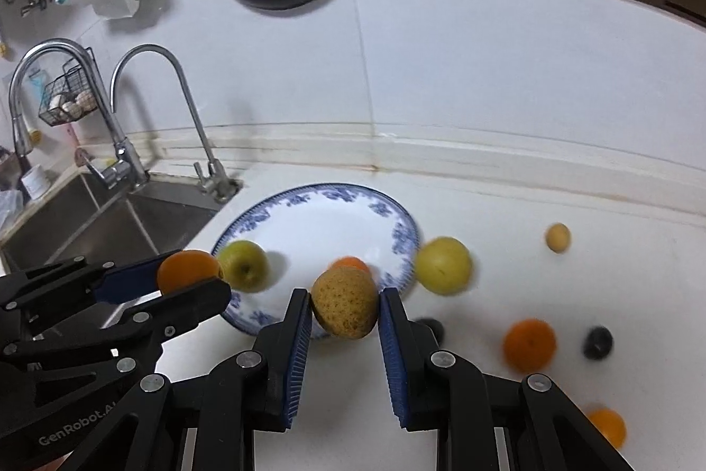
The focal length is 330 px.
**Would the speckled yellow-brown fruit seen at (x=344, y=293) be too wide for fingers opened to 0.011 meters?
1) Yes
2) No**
1

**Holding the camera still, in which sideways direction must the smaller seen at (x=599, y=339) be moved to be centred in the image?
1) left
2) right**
1

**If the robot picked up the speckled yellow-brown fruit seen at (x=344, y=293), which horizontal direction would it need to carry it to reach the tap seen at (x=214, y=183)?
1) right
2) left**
2

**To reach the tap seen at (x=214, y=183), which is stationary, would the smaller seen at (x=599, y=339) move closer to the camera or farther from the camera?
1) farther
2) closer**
1

